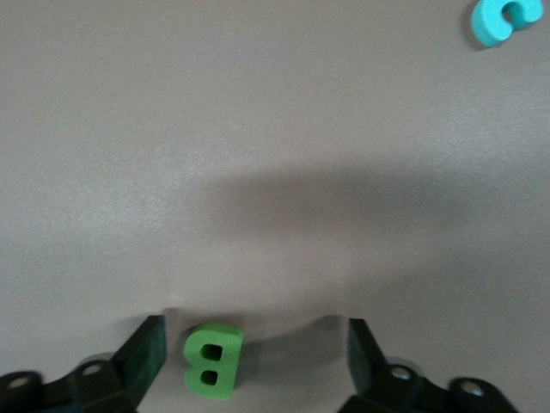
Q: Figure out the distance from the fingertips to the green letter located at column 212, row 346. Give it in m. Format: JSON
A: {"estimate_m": 0.023}
